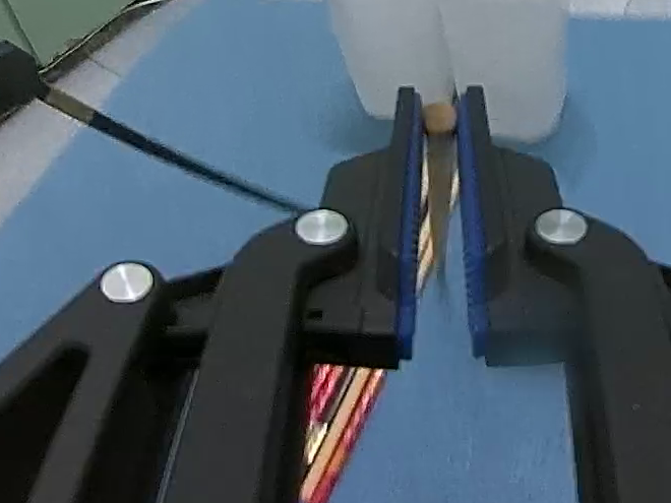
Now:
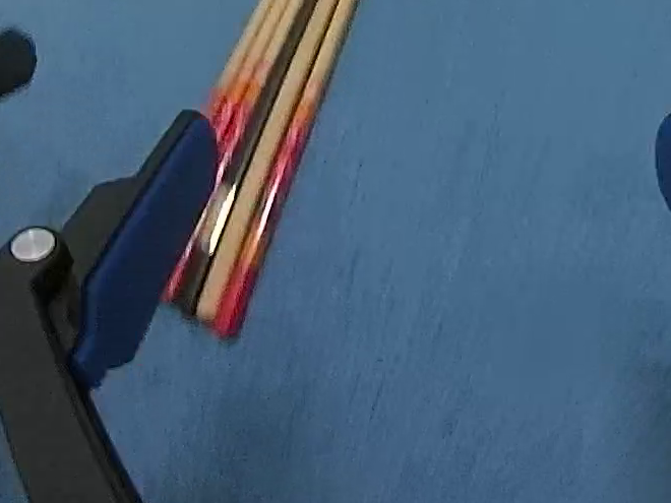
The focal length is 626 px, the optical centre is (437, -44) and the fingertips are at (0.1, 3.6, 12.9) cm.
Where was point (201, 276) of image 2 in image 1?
[304, 476]
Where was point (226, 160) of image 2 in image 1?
[321, 406]
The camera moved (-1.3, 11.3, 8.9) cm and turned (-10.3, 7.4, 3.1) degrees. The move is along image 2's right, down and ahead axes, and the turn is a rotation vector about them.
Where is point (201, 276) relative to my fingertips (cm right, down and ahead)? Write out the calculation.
Match in image 1: (304, 476)
Lens distortion: too large to triangulate
Depth ≈ 15.0 cm
Right of the camera ≈ -6.6 cm
Down from the camera ≈ 9.0 cm
Offset = (right, down, depth) - fingertips = (-6.6, 9.0, 15.0) - (0.1, 3.6, 12.9) = (-6.7, 5.4, 2.1) cm
Between the fingers? no
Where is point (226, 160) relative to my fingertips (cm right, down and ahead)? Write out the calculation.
Match in image 1: (321, 406)
Lens distortion: too large to triangulate
Depth ≈ 18.0 cm
Right of the camera ≈ -6.6 cm
Down from the camera ≈ 6.4 cm
Offset = (right, down, depth) - fingertips = (-6.6, 6.4, 18.0) - (0.1, 3.6, 12.9) = (-6.7, 2.8, 5.1) cm
Between the fingers? no
